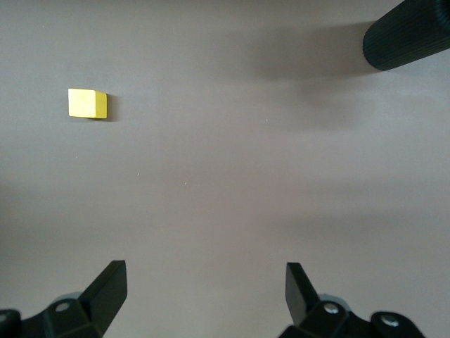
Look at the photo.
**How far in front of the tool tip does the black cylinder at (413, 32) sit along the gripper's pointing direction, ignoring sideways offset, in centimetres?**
Around 22.5 centimetres to go.

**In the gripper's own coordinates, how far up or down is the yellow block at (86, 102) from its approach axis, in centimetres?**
It's 14.3 centimetres up.

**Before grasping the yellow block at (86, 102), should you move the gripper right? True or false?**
False

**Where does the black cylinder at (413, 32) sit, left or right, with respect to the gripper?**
Pretty sure it's right.

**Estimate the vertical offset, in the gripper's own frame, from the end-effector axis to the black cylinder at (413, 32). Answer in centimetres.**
It's 22.1 centimetres up in the gripper's frame.

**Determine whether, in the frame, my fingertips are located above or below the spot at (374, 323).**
In the frame, the fingertips are above the spot at (374, 323).

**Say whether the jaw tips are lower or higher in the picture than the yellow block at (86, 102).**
The jaw tips are lower in the picture.

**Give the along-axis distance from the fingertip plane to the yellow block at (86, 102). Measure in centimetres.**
Close to 34.2 centimetres.

